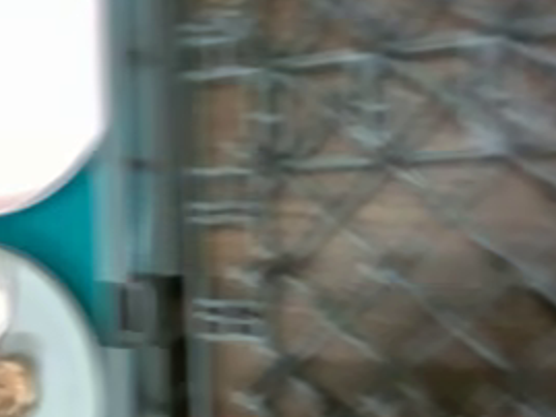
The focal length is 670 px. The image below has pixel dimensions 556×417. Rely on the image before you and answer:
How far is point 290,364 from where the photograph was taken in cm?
36.0

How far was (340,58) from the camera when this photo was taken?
1.182ft

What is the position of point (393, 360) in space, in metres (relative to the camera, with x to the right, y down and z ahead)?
(0.056, 0.076, 0.351)

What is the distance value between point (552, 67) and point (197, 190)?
175 mm

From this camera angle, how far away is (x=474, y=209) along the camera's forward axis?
0.35m

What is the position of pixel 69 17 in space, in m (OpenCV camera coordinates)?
(-0.126, -0.117, 0.399)

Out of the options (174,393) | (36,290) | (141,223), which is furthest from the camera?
(36,290)

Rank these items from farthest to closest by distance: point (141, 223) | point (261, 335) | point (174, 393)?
point (261, 335) > point (174, 393) > point (141, 223)

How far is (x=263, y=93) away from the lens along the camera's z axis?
0.37 m

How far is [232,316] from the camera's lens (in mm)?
364

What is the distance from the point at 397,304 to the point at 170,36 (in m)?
0.18

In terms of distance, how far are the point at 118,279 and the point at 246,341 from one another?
10.0cm

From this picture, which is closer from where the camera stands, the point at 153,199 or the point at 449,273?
the point at 153,199

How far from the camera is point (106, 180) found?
0.949ft

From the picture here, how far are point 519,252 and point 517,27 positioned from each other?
0.338 feet

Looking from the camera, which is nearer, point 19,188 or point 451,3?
point 451,3

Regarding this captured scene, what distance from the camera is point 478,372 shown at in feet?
1.13

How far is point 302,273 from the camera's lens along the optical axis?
1.188ft

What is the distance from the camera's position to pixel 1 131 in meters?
0.41

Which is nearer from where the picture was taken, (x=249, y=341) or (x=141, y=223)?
(x=141, y=223)

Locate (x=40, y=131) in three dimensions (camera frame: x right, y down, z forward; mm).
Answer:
(-148, -50, 404)

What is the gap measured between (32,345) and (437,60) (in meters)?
0.28

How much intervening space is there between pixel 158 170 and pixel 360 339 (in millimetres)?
134
